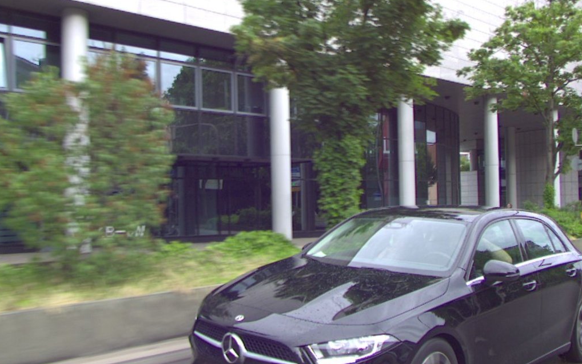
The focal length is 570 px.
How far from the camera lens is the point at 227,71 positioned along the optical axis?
19.1 m

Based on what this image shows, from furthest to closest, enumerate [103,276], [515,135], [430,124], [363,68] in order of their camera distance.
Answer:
[515,135], [430,124], [363,68], [103,276]

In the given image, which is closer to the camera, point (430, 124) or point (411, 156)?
point (411, 156)

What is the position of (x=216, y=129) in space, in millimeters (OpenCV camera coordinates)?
(-2489, -1708, 18842)

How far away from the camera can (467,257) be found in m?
4.32

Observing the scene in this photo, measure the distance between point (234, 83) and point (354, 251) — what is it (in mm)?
14784

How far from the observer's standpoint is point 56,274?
778cm

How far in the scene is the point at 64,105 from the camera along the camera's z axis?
7.62 m

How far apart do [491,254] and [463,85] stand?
80.9 feet

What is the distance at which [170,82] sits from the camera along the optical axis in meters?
20.6

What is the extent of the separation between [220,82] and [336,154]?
1046 centimetres

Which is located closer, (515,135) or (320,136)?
(320,136)

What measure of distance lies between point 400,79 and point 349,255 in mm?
9700

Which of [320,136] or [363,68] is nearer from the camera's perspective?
[363,68]

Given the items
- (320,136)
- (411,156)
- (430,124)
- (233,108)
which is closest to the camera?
(320,136)

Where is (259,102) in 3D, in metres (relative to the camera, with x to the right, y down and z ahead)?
(-1.32, -3.13, 23.32)

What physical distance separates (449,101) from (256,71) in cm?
2096

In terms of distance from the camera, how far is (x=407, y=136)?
24.8m

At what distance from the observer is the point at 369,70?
497 inches

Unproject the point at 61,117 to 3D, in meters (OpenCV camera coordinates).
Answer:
(-2.77, -0.76, 6.63)

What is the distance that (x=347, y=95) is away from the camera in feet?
38.2

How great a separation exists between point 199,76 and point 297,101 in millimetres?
11566

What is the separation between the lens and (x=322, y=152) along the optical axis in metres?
13.0
